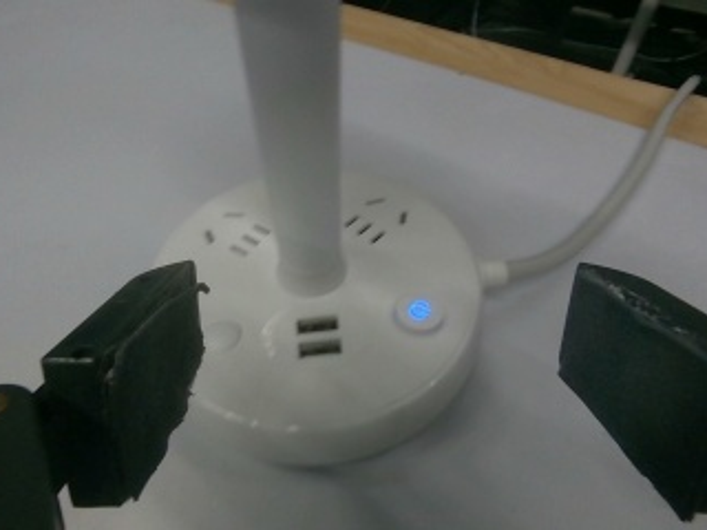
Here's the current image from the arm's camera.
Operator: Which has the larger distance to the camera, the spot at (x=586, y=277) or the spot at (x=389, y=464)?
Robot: The spot at (x=389, y=464).
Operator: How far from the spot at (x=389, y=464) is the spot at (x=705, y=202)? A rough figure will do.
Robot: Approx. 8 inches.
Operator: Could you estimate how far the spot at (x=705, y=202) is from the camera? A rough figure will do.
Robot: Approx. 9 inches.
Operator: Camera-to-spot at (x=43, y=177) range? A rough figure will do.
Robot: Approx. 10 inches.
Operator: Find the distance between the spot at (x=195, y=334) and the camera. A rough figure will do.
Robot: Approx. 4 inches.
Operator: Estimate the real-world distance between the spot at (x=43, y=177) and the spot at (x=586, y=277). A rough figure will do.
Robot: Approx. 10 inches.
